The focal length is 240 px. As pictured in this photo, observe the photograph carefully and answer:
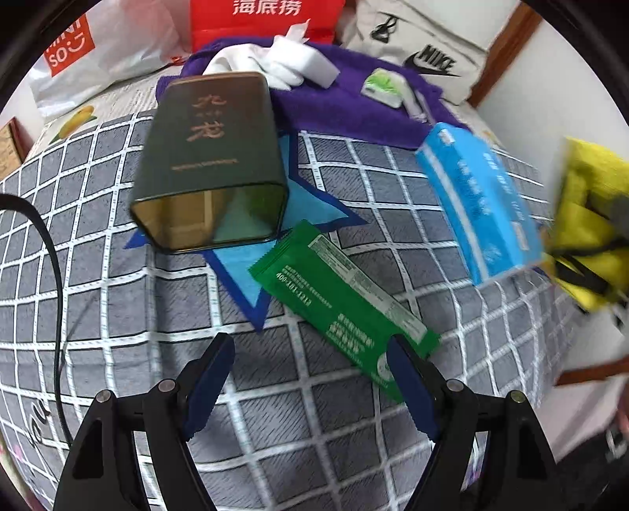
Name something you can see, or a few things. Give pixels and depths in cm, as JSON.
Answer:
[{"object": "small green-and-white packet", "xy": [384, 86], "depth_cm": 22.7}, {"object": "checked blanket", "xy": [118, 314], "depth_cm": 11.2}, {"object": "green packet", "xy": [337, 302], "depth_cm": 14.6}, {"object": "dark green tin", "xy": [213, 158], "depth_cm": 9.5}, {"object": "purple towel", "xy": [346, 106], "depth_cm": 17.3}, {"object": "blue star", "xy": [251, 276], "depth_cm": 14.4}]

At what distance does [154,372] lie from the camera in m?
0.103

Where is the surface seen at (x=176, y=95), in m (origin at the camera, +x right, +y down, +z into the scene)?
(-0.087, -0.116, 0.107)

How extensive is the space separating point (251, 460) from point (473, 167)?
273 millimetres

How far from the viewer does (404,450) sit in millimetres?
127

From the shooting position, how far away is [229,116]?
107 mm

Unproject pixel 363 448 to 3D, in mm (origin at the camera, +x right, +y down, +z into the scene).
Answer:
(34, 113, 124)

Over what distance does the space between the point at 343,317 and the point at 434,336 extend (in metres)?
0.068

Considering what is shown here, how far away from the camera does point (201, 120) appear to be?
0.101 meters

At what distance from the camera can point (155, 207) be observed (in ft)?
0.297

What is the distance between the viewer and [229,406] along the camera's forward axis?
115mm

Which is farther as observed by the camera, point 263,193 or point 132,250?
point 132,250

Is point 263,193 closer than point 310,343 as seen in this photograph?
Yes

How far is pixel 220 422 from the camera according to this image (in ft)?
0.360

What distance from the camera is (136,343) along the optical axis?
0.357ft

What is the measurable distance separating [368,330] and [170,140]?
15.6cm

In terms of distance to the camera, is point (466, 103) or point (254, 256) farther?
point (466, 103)

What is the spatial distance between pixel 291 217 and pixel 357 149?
106 mm
